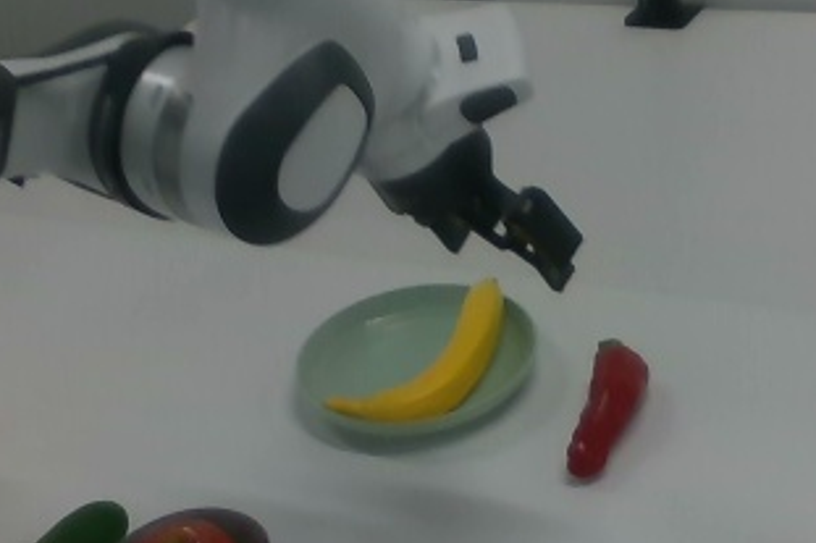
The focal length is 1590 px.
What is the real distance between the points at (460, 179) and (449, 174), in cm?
1.0
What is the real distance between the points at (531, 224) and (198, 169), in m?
0.242
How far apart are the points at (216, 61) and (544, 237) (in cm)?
26.2
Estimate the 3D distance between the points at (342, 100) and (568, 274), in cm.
26.9
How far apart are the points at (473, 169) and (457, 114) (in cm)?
6.0
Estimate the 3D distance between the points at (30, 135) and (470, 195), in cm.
27.2
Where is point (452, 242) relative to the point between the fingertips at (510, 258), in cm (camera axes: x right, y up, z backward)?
-3.9, 1.2, -1.7
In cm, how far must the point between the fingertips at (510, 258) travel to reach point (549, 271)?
5.5
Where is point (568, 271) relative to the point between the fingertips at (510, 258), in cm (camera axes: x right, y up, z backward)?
3.6, -1.1, 4.1
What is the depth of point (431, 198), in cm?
96.4
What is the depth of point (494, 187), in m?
0.987
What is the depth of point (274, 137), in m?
0.807
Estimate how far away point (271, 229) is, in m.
0.835
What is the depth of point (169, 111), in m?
0.824
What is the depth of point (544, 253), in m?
0.995
